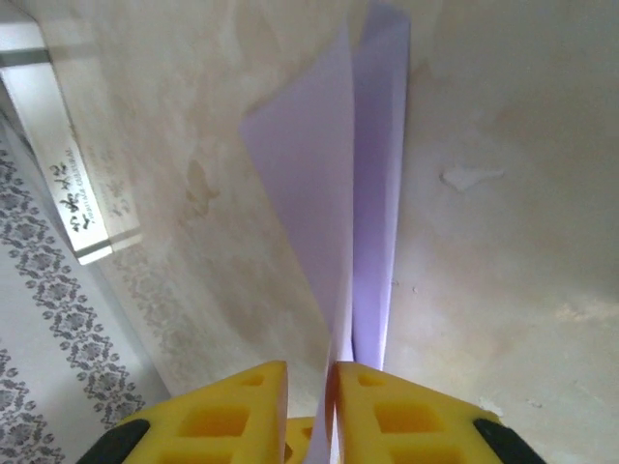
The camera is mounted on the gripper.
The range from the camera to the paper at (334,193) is 13.3 cm.
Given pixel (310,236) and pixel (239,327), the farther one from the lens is pixel (239,327).
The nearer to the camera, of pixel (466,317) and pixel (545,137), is pixel (545,137).
